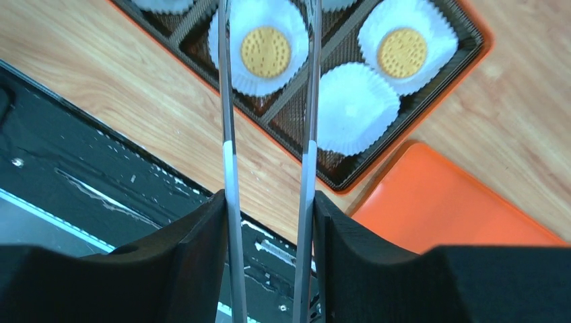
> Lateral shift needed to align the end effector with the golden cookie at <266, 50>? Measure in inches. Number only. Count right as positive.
-0.4
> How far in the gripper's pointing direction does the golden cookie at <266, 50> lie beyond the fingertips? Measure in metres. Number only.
0.182
